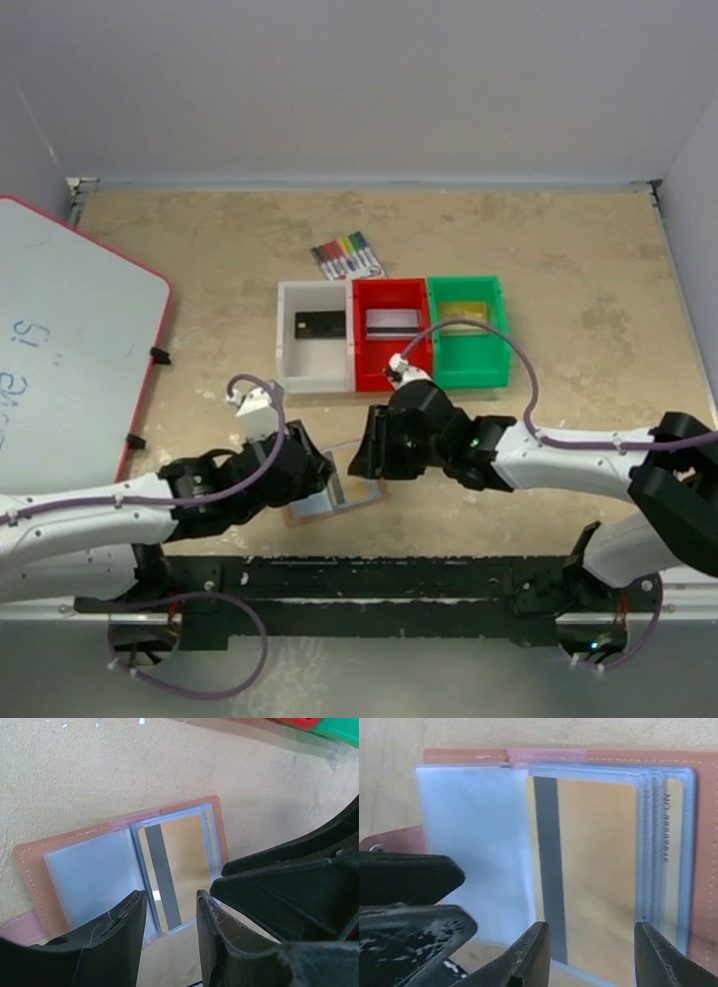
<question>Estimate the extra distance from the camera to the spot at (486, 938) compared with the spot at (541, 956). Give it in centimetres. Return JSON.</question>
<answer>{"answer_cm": 11}</answer>
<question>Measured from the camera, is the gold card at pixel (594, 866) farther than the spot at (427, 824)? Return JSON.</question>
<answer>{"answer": false}</answer>
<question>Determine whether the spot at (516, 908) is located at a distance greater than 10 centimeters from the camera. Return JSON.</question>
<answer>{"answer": true}</answer>
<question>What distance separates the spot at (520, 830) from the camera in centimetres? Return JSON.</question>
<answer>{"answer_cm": 19}</answer>
